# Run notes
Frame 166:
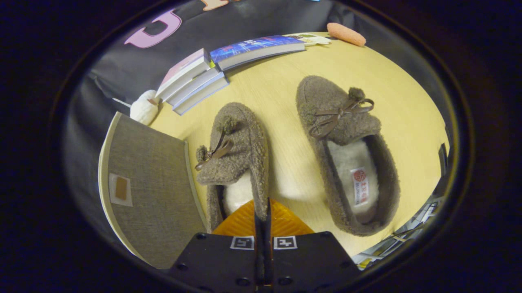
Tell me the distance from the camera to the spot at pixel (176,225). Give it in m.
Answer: 0.137
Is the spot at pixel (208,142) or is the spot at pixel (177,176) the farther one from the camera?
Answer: spot at pixel (208,142)
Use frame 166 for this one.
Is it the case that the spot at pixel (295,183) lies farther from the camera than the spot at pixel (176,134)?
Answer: No.
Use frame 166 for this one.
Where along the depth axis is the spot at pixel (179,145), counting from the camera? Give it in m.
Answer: 0.250
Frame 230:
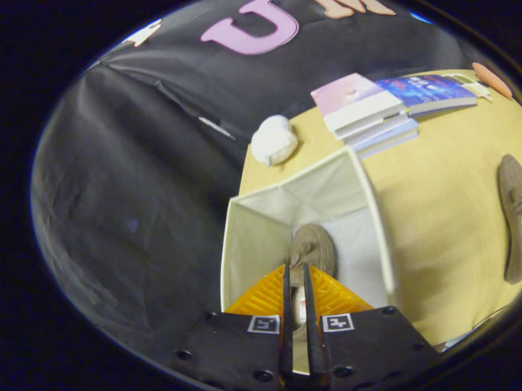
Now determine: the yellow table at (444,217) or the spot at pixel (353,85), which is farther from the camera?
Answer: spot at pixel (353,85)
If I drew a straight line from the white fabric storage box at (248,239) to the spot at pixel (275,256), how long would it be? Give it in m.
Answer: 0.070
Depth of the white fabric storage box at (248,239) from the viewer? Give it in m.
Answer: 0.286
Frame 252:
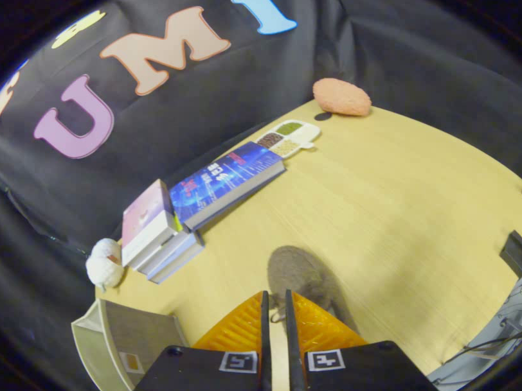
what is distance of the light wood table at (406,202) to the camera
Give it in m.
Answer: 0.319
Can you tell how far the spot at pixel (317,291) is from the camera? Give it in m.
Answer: 0.233
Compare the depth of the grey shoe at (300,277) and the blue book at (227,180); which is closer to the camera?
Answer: grey shoe
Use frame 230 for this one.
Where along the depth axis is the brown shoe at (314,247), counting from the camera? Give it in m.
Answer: 0.291
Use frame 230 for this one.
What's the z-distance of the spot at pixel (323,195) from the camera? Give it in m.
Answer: 0.259
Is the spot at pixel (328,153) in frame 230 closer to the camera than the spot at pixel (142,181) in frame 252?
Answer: Yes.
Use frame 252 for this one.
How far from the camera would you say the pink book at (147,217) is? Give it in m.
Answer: 0.466
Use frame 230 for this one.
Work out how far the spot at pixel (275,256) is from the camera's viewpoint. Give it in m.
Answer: 0.309
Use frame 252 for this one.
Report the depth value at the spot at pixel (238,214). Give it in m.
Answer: 0.476
